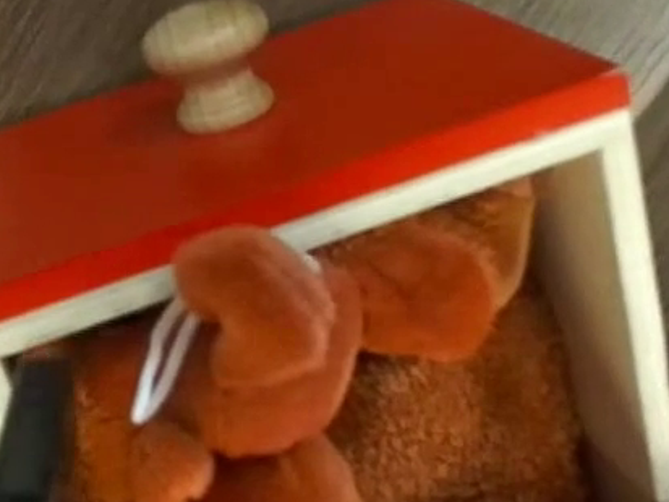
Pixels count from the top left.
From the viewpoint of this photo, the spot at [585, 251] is 21.3 cm away.
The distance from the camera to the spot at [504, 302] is 23.2 cm.
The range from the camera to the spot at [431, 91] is 21.0 cm.
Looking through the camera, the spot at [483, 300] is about 20.3 cm away.
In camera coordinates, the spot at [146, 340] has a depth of 18.5 cm.
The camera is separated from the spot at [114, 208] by 19.9 cm.
